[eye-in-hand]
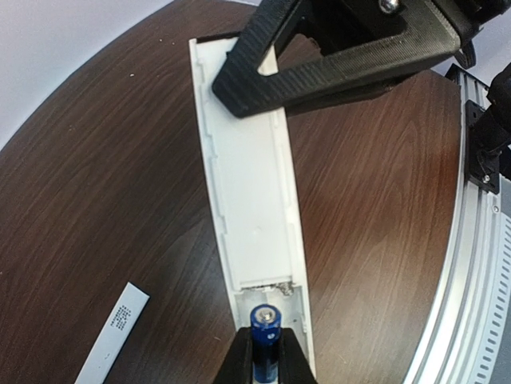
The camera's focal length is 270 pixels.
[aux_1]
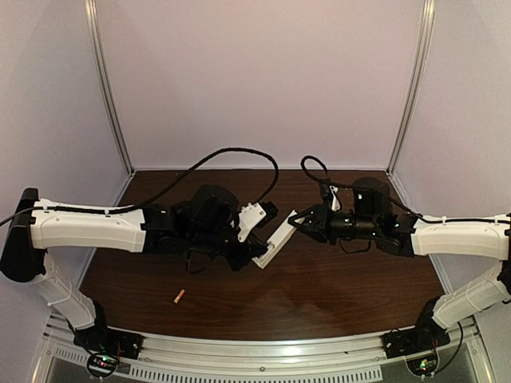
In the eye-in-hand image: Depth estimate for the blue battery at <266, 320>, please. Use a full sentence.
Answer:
The picture puts the blue battery at <266, 320> at a depth of 80 mm.
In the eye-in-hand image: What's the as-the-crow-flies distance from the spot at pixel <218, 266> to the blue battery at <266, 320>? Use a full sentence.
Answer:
From the spot at pixel <218, 266> to the blue battery at <266, 320> it is 190 mm.
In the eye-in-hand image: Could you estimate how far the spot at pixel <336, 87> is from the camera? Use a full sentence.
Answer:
Judging by eye, the spot at pixel <336, 87> is 76 mm from the camera.
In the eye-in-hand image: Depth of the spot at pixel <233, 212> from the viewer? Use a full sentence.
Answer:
The distance from the camera to the spot at pixel <233, 212> comes out to 88 mm.
